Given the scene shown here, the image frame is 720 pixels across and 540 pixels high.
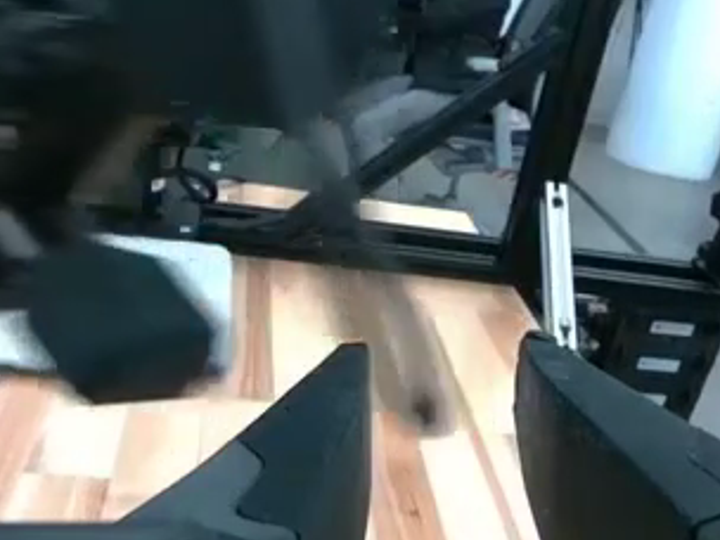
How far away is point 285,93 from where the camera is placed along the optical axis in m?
0.151

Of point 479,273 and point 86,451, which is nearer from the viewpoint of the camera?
point 86,451

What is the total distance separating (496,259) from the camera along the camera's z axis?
0.766 meters

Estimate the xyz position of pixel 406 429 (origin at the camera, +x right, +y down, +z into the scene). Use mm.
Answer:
(30, 104, 506)

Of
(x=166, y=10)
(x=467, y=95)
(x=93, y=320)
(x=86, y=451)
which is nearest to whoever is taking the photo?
(x=166, y=10)

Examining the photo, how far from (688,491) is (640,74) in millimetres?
5343

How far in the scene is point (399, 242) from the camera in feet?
2.517

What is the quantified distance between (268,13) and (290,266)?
562 mm

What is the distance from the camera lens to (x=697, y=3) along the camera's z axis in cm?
461.4

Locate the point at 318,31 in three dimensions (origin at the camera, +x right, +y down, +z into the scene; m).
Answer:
(-0.008, -0.047, 0.151)

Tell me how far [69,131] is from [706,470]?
0.188 meters

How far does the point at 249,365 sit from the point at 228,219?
21.6 cm

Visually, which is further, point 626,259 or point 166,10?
point 626,259

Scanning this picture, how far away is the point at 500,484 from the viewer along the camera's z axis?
18.90 inches

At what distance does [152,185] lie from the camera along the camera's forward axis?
683 millimetres

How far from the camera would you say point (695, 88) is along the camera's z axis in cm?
477.6

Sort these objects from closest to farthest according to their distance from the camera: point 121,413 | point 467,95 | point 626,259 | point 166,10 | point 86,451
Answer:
point 166,10 < point 86,451 < point 121,413 < point 467,95 < point 626,259

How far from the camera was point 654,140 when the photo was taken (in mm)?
4948

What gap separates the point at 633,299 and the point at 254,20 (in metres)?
0.710

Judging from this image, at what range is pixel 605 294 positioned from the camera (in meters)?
0.782

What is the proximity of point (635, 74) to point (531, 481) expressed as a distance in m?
5.352

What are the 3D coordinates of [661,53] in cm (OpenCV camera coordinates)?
(191.8, -137.8, 479.3)

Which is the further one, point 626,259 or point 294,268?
point 626,259
